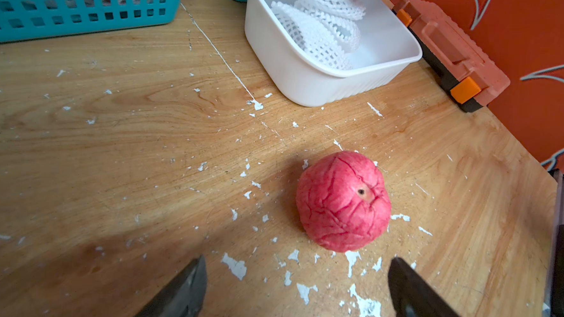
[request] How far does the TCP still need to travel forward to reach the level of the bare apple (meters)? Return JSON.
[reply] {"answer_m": 0.046}
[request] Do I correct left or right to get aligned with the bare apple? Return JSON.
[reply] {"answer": "right"}
